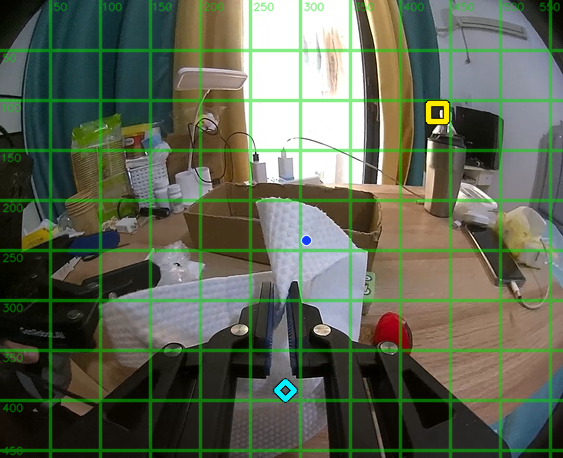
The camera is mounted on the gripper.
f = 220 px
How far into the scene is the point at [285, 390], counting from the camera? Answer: That's 91 mm.
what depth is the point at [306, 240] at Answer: 118 mm, roughly.
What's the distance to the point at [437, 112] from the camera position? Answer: 1100 mm from the camera.
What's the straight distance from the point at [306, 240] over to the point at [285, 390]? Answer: About 84 mm.
